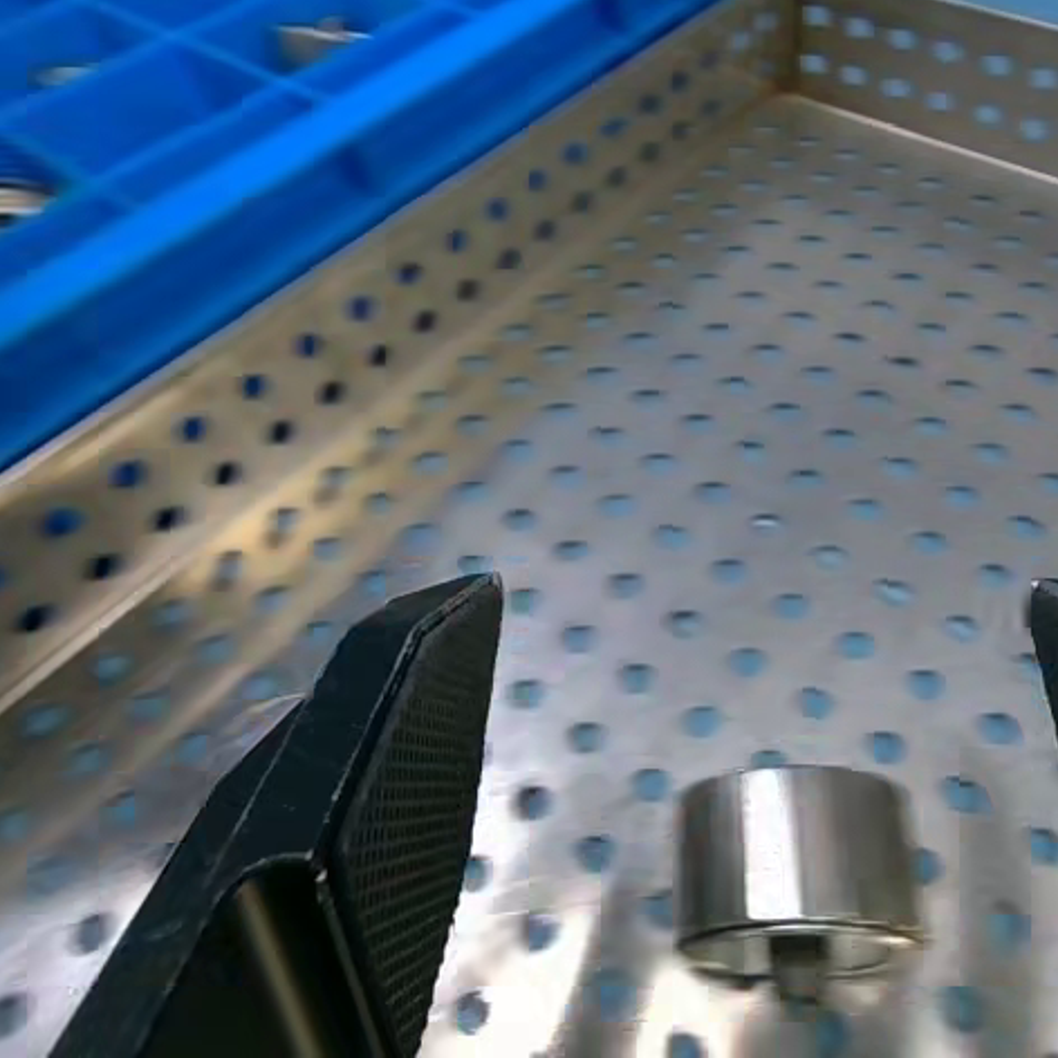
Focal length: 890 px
<question>Not the length, the width: how wide is the roller (millimeters)? Reply in plain English.</question>
<answer>36 millimetres wide.</answer>
<question>Depth of the roller from the viewer (millimeters)? Reply in plain English.</question>
<answer>That's 124 millimetres.</answer>
